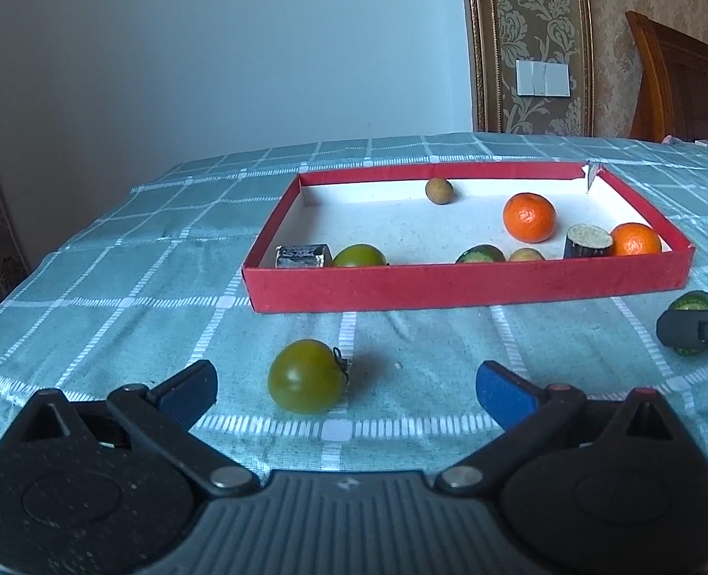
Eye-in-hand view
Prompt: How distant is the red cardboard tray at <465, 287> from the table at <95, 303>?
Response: 11.1 inches.

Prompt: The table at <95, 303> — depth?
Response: 10.8 inches.

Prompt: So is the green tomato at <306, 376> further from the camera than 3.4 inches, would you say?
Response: Yep.

